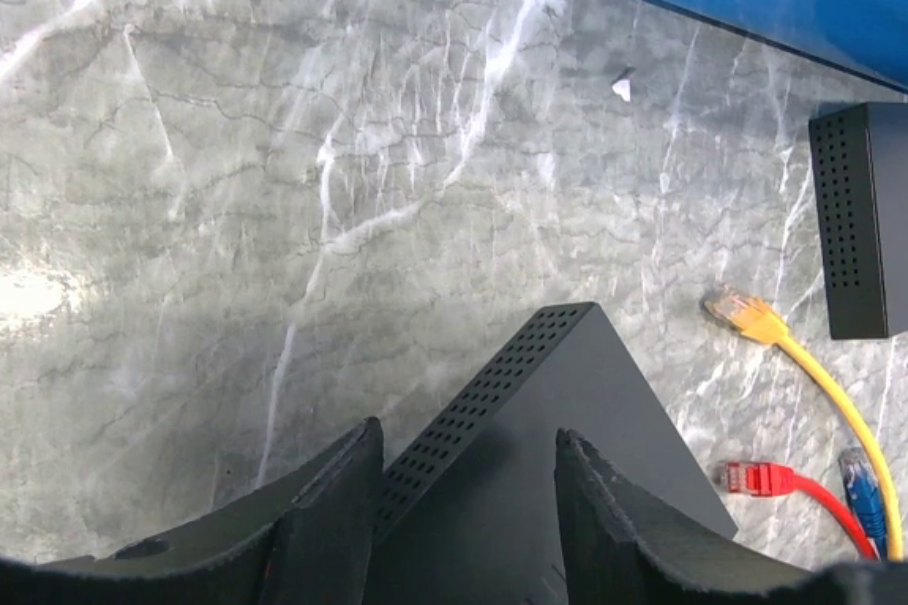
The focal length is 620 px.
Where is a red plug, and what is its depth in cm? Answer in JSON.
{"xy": [763, 480], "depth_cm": 23.7}
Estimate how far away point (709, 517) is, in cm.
19.7
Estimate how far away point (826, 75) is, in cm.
27.8
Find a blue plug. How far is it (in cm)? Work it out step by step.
Position in the image: (864, 501)
Edge pixels: (854, 449), (872, 540)
Size in the image = sqrt((872 - 854)^2 + (540 - 449)^2) = 93 px
Physical size ≈ 4.6 cm
Depth = focal length * physical size / size in the image = 620 * 4.6 / 93 = 30.7 cm
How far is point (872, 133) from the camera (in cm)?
25.3
